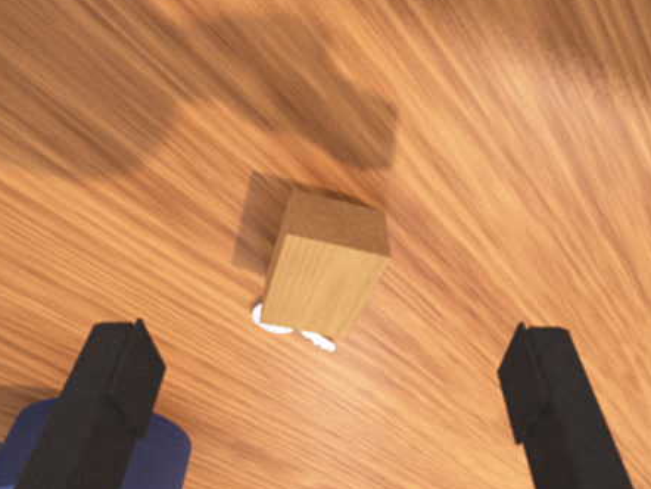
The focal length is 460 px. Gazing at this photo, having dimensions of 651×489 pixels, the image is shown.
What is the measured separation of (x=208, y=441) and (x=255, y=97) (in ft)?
0.801

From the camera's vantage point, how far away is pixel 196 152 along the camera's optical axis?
0.514 ft

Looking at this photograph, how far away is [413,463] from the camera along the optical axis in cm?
32.3

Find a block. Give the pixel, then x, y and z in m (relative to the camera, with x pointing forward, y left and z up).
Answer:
(324, 265), at (0.157, 0.000, -0.007)

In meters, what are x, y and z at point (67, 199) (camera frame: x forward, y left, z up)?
(0.171, 0.095, 0.016)

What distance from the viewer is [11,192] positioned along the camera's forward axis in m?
0.170

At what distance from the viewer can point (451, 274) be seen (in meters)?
0.194

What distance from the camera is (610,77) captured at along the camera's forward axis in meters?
0.136

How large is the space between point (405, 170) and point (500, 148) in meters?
0.032

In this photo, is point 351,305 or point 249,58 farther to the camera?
point 351,305

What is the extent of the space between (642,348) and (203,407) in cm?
24.1

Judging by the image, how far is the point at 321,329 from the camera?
7.11 inches

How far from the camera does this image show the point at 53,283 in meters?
0.202

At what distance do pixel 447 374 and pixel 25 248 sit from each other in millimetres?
207

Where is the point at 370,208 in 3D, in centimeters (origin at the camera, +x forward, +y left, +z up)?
(17.1, -1.7, 1.3)

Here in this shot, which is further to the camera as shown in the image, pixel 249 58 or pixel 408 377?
pixel 408 377

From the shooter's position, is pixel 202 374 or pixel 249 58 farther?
pixel 202 374

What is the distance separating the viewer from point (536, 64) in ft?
0.439
